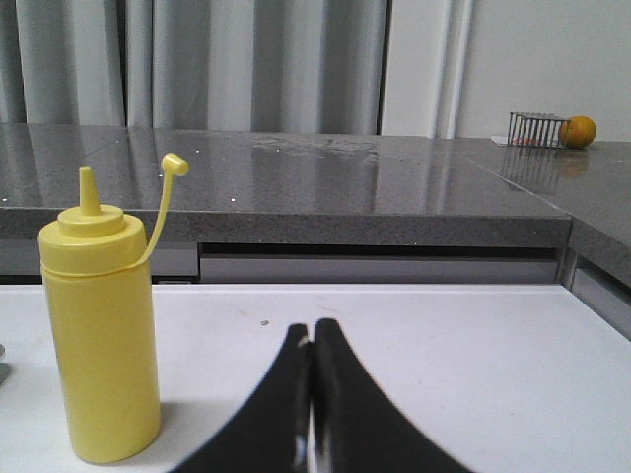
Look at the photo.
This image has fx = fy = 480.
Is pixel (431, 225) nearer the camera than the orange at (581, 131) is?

yes

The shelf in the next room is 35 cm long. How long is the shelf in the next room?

The shelf in the next room is 35 cm long.

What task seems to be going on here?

Possibly reaching for a squeeze bottle

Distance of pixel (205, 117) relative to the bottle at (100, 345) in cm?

93.0

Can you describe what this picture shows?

A yellow squeeze bottle stands on a white surface at the left, with a dark pointed shape at the bottom edge and dark speckled counters behind, where a round orange object sits beside a small wire rack.

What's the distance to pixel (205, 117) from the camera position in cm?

116.3

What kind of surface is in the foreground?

A plain white tabletop

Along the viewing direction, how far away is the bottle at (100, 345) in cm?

30.2

